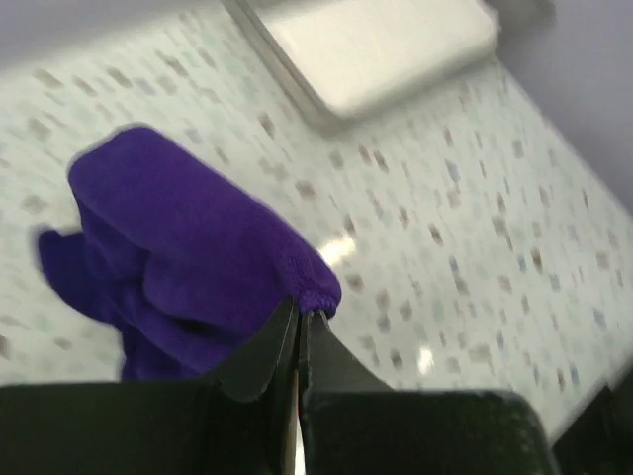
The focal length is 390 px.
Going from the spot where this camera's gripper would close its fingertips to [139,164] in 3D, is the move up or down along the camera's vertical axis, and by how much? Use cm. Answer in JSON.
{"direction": "up", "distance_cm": 5.9}

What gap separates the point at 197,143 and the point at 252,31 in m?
0.165

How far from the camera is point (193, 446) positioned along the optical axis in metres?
0.033

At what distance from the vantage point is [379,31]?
1.839 feet

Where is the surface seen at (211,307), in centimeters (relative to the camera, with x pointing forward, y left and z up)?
(16.2, 4.7, -2.8)

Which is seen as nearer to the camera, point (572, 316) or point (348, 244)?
point (348, 244)

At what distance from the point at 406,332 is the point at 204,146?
0.328 m

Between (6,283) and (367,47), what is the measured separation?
520mm

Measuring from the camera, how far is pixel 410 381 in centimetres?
43.0

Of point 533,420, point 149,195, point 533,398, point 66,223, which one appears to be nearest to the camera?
point 533,420

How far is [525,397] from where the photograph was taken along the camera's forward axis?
451mm

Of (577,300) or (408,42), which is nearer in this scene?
(577,300)

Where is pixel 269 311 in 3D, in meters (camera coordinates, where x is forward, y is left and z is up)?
(0.155, 0.021, -0.028)

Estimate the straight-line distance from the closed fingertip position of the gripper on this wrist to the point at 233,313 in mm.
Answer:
31

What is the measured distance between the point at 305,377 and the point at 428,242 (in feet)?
1.429

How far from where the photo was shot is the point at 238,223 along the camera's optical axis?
0.156 meters

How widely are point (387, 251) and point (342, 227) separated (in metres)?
0.063

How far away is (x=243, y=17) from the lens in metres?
0.487

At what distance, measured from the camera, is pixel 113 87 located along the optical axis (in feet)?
1.535

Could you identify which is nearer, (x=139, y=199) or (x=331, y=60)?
(x=139, y=199)

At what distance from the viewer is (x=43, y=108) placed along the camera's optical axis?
0.442 meters

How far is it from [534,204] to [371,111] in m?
0.267

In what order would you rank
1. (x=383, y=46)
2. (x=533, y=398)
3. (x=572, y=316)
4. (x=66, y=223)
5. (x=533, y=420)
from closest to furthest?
(x=533, y=420) → (x=66, y=223) → (x=533, y=398) → (x=572, y=316) → (x=383, y=46)

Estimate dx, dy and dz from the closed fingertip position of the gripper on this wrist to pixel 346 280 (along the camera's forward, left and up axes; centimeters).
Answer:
(30.3, -3.6, -2.2)

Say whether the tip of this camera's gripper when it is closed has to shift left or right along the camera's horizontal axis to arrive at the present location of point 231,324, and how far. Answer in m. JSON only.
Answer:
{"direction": "left", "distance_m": 0.030}

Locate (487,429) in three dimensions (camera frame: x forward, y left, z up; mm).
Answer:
(31, -13, -16)

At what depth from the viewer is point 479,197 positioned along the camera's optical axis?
0.529 meters
